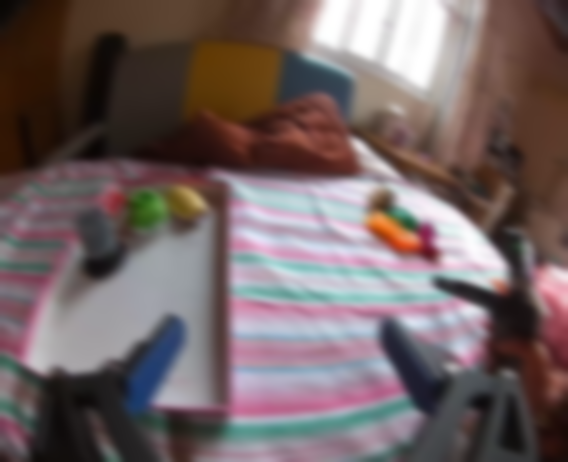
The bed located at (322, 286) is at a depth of 10.2 in.
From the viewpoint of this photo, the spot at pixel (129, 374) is 2.2 in away.
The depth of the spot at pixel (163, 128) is 32.4 in.
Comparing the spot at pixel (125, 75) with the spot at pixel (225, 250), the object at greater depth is the spot at pixel (125, 75).
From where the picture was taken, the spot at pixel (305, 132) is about 22.6 in away.
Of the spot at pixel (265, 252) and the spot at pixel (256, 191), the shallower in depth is the spot at pixel (265, 252).
